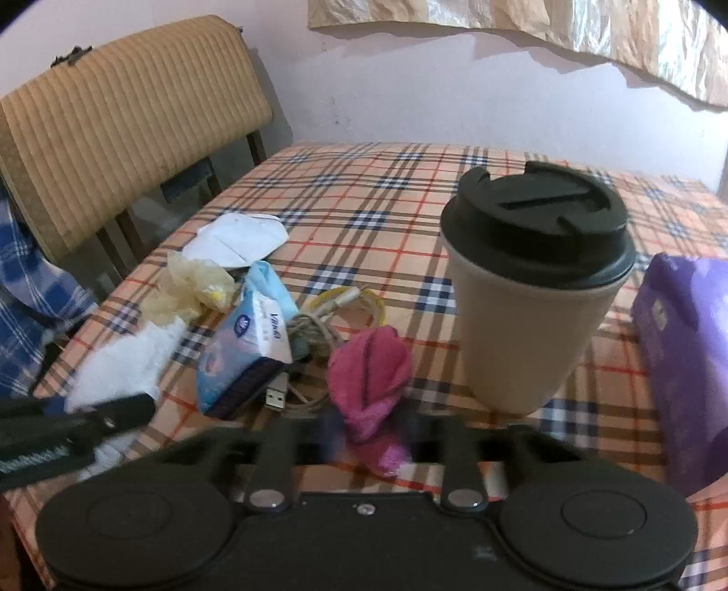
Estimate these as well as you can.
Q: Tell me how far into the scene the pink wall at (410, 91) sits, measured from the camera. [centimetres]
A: The camera is 82 centimetres from the pink wall at (410, 91).
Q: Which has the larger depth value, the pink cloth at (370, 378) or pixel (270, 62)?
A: Pixel (270, 62) is the more distant one.
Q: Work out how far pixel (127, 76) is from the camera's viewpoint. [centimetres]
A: Its depth is about 48 centimetres.
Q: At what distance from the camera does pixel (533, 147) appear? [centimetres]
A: The camera is 79 centimetres from pixel (533, 147).
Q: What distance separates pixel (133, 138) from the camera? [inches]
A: Looks like 22 inches.
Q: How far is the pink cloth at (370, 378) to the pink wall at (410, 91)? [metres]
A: Best guess: 0.98 metres.
